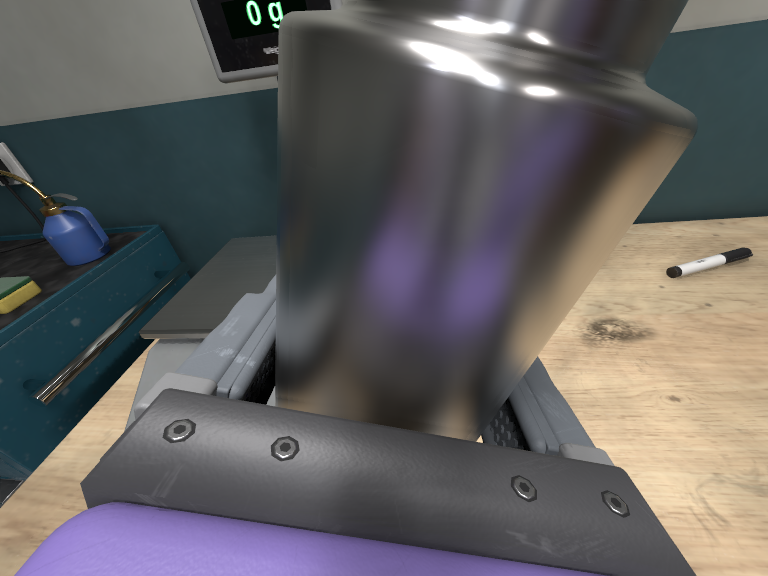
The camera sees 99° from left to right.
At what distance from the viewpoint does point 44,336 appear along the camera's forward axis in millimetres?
525

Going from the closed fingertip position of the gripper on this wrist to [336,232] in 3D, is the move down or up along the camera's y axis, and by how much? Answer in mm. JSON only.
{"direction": "up", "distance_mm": 21}

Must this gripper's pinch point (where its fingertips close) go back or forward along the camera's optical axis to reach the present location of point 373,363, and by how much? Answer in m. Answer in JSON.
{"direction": "back", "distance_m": 0.090}

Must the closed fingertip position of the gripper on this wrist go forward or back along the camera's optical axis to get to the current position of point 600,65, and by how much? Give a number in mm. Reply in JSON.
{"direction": "back", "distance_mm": 111}

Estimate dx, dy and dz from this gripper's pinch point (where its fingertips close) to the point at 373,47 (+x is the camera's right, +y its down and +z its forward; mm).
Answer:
(-3, -39, -116)

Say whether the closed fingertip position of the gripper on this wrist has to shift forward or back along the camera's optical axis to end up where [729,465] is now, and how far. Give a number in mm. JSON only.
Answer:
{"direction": "forward", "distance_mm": 136}

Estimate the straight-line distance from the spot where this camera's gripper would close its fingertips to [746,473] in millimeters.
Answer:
368

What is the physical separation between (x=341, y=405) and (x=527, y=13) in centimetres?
7.4

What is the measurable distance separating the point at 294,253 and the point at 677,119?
60 mm

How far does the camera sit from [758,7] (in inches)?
17.61

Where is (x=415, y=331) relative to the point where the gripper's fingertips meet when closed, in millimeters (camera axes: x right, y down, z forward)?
(4, -4, -97)

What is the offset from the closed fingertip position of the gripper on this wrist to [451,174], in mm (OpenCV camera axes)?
(7, -26, -112)

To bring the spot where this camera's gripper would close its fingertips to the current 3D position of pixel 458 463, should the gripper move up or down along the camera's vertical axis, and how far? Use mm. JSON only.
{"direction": "down", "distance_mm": 21}

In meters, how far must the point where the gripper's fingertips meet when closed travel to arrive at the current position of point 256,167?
0.617

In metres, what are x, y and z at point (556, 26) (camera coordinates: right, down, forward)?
(0.021, -0.032, 0.040)

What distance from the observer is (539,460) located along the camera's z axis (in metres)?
0.065

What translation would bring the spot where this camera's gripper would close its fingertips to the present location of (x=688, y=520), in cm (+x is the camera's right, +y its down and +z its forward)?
(24.2, 17.4, 10.8)

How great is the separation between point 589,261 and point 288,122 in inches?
2.11

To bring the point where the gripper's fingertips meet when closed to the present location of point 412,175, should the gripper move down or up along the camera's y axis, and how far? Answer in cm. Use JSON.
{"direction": "up", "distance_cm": 2.6}

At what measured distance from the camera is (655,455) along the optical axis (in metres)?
0.302
